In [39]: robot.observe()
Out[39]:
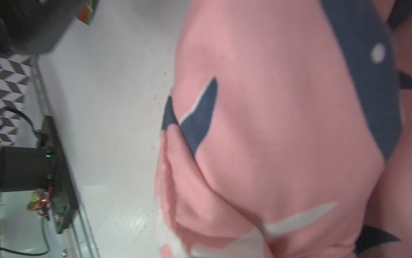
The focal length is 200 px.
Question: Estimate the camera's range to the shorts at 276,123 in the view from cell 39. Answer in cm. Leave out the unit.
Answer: 5.8

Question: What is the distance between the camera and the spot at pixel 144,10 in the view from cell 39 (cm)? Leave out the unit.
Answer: 21.0

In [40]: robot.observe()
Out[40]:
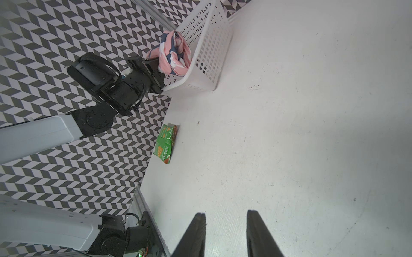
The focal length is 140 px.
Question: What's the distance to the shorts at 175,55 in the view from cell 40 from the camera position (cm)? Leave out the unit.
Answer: 37.3

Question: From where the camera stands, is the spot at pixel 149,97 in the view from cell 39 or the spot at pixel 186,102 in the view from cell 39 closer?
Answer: spot at pixel 186,102 in the view from cell 39

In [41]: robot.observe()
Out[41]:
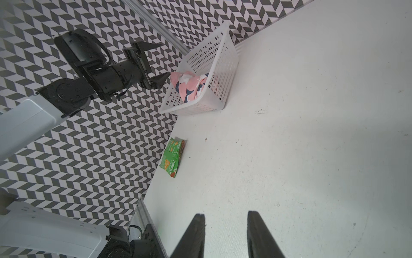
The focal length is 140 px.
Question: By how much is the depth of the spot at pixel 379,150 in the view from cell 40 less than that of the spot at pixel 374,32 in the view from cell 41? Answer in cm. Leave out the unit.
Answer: 8.3

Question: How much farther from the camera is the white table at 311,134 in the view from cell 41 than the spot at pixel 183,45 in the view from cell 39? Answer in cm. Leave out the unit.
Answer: 16.9

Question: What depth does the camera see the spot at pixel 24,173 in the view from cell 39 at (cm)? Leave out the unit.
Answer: 29.1

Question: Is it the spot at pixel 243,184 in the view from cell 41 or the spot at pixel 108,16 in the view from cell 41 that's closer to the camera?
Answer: spot at pixel 243,184 in the view from cell 41

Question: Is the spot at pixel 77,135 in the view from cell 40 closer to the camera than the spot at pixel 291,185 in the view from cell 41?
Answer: Nope

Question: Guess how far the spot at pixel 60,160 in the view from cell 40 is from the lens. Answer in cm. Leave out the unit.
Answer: 52.9

